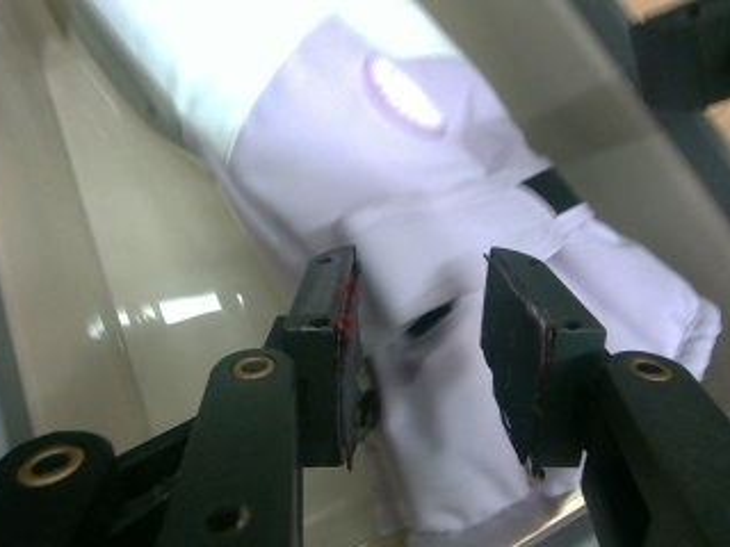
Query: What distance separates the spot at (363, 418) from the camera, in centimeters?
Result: I'd estimate 10.1 cm.
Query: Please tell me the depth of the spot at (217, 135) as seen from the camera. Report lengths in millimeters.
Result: Its depth is about 121 mm.
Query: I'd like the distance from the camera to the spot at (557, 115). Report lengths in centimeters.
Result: Its depth is about 19.0 cm.
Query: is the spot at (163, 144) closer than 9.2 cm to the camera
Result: no
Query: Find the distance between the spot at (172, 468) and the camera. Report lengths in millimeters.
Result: Close to 66 mm.
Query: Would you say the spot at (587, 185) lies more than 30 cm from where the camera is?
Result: no
